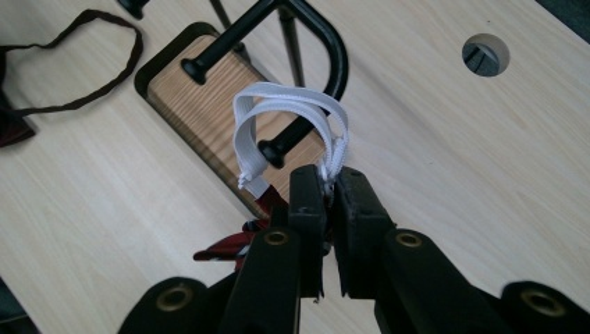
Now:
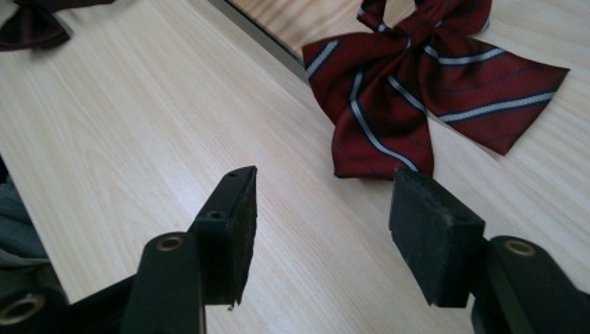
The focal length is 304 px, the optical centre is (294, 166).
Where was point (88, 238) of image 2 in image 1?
[76, 315]
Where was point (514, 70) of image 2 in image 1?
hidden
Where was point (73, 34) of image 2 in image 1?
[38, 130]
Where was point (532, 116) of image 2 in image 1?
hidden
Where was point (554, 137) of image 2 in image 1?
hidden
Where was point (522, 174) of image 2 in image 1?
hidden
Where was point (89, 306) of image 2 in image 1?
on the gripper
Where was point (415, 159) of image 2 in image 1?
hidden
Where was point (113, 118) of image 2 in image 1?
[88, 215]
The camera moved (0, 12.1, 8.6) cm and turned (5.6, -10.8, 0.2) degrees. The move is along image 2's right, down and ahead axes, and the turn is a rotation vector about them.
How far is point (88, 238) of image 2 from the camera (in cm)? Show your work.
Match in image 1: (76, 315)
Lens distortion: small
Corrected for the turn = (76, 315) rotated by (-5.6, 10.8, -0.2) degrees = (145, 336)
Parallax in y = 336 − 238 = 98 px
Pixels from centre = 336 − 166 = 170 px
Depth = (focal length × move down − pixels from centre × move ahead) ÷ parallax = (304 × 12.1 − 170 × 8.6) ÷ 98 = (3678.4 − 1462) ÷ 98 = 2216.4 ÷ 98 = 22.6 cm
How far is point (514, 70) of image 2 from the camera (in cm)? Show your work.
Match in image 1: hidden, so can't triangulate
Estimated depth ≈ 18.0 cm
